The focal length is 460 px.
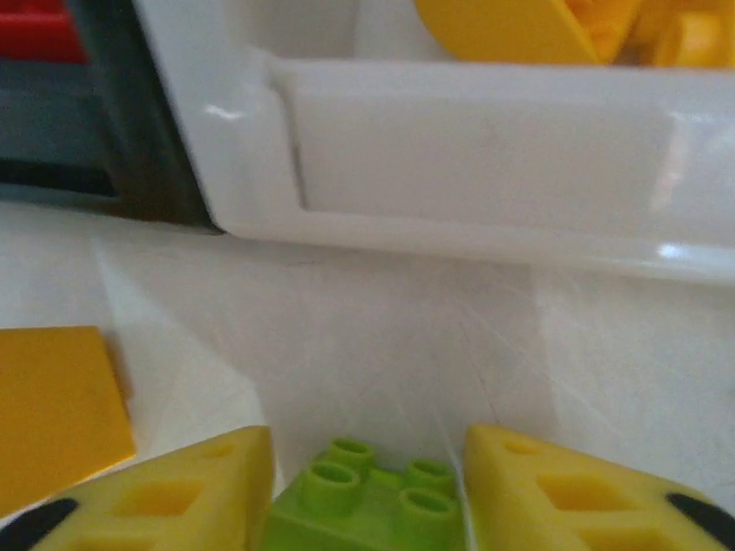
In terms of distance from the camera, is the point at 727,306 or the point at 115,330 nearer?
the point at 727,306

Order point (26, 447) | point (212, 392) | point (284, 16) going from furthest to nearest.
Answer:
point (212, 392) > point (26, 447) > point (284, 16)

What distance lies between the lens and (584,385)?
0.093m

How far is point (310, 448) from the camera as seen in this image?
0.332ft

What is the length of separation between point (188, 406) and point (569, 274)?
0.295ft

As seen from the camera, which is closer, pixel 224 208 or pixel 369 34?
pixel 224 208

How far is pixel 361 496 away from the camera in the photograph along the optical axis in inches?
3.04

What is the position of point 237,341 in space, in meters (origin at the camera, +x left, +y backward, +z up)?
(0.030, -0.106, -0.015)

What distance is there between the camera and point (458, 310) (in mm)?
98

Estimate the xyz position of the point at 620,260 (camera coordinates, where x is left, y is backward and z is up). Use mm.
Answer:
(-35, -63, 2)

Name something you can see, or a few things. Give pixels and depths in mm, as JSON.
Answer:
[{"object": "yellow lego", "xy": [50, 409], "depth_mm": 91}, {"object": "lime green lego", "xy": [372, 515], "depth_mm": 73}, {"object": "white container", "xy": [483, 158], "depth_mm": 59}]

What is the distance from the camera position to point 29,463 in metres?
0.084

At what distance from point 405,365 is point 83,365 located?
0.072 m

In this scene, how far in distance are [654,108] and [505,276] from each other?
0.162ft

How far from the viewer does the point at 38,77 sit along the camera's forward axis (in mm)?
68

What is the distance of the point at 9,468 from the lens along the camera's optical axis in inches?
3.17

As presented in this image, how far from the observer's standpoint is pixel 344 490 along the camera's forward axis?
72 mm

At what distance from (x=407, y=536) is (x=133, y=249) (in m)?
0.090
